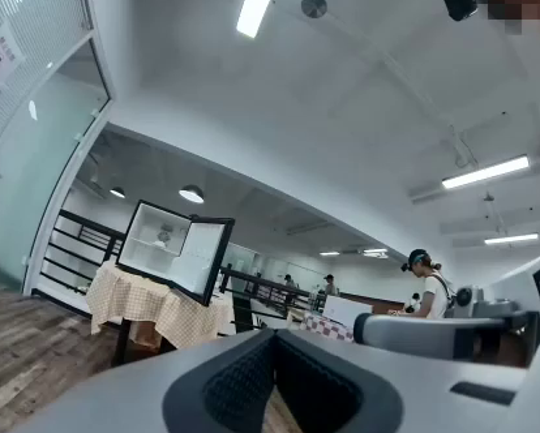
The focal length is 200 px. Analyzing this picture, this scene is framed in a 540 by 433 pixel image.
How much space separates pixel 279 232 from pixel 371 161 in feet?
10.201

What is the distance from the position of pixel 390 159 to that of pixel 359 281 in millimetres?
3803

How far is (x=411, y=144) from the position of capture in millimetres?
2875

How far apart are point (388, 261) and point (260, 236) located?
13.042ft

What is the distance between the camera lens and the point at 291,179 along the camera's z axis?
276.2 cm

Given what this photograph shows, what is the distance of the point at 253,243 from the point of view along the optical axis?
5.351 m

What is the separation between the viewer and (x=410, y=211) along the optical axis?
12.777 feet

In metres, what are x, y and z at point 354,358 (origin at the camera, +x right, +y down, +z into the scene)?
(0.036, 0.060, 0.068)

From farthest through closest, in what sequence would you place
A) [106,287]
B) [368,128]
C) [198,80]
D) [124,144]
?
[124,144]
[368,128]
[198,80]
[106,287]

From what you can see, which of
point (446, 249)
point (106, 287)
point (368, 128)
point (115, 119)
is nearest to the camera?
point (106, 287)

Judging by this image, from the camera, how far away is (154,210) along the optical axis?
4.000 ft

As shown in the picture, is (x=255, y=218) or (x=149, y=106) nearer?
(x=149, y=106)

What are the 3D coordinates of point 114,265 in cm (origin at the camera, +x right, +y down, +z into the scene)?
(-103.1, 30.3, 107.3)

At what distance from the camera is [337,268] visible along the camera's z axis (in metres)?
5.767

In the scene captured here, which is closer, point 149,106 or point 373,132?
point 149,106

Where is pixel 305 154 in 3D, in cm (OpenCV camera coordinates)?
(55.2, -96.3, 298.8)

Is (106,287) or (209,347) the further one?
(106,287)

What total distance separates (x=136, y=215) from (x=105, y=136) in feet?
12.674

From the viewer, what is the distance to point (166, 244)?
1.351 metres

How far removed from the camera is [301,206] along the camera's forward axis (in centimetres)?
286.0

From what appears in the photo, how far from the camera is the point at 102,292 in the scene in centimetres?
85.7

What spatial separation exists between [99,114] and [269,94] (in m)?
2.289

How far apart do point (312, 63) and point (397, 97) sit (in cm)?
126.1
